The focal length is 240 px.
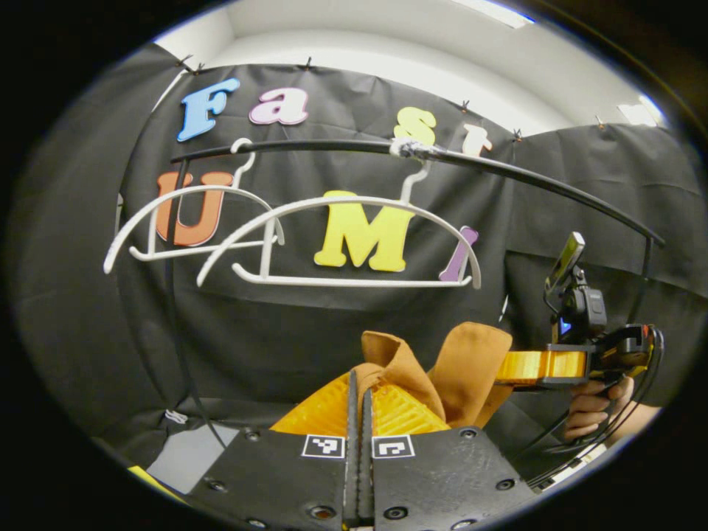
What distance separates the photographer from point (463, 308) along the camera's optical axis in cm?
89.2

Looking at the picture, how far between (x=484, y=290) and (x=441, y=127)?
2.681 ft

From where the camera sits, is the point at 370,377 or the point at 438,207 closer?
the point at 370,377

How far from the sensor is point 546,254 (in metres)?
0.64

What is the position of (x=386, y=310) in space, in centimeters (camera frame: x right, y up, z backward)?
(11.5, -18.2, -82.0)

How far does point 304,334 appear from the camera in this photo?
77.1 centimetres

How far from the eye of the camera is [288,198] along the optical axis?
690 millimetres

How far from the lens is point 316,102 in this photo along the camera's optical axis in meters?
0.66

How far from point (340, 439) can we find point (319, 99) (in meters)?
0.99

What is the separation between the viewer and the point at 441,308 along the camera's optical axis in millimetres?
871

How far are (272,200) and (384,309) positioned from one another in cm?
56.7

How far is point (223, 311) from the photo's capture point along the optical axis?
690mm

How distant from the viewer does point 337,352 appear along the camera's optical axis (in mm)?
814

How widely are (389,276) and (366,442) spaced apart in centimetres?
74.9

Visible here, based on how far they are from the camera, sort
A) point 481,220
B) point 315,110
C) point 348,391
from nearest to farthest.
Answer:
point 348,391
point 315,110
point 481,220

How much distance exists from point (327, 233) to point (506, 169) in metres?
0.59

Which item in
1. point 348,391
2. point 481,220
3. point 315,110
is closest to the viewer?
point 348,391

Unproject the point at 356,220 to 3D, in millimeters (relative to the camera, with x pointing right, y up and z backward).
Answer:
(8, 161, -733)

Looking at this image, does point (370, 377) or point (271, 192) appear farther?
point (271, 192)

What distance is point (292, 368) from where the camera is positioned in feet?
2.58

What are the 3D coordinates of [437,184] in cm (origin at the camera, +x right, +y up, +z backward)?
(30.7, 34.5, -78.0)

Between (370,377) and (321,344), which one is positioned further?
(321,344)

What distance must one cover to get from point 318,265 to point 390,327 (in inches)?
14.61
